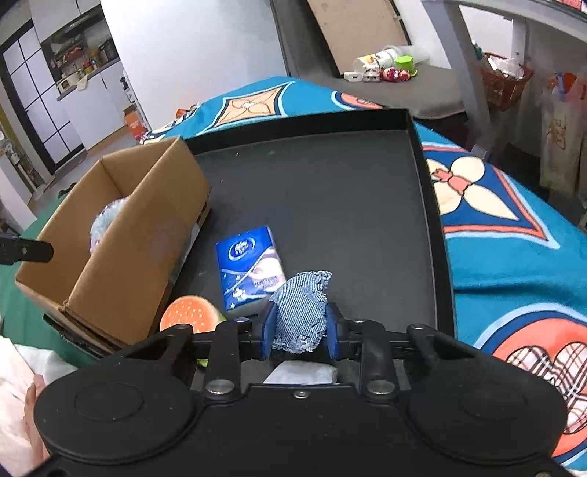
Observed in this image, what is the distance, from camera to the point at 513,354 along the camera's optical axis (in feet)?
0.457

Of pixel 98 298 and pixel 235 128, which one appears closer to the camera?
pixel 98 298

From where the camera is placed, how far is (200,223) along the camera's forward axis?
0.886ft

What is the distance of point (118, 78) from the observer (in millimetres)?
1669

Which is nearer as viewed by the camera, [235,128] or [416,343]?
[416,343]

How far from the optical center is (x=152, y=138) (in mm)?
522

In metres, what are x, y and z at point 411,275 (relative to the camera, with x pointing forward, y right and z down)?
(0.199, 0.084, 0.026)

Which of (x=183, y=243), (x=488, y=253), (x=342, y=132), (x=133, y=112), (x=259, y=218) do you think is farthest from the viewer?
(x=133, y=112)

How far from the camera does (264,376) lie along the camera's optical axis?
16.9cm

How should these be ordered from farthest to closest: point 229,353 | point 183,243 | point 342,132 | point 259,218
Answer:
1. point 342,132
2. point 259,218
3. point 183,243
4. point 229,353

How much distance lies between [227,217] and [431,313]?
21.6cm

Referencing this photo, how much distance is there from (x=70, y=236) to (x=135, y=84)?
1318 millimetres

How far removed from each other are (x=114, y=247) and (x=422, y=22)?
949 mm

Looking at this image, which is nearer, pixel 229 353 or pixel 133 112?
pixel 229 353

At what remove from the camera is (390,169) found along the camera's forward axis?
0.276 meters

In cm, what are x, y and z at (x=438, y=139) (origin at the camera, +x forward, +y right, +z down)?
(29.5, 17.1, -12.8)

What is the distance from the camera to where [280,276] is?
199mm

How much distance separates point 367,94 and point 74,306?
1.957 feet

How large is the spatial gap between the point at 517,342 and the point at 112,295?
0.293 meters

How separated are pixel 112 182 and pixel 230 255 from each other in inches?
8.66

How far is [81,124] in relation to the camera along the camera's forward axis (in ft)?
5.690

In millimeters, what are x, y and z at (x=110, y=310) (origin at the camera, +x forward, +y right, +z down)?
(152, -133, 48)

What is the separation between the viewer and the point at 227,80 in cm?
131.1
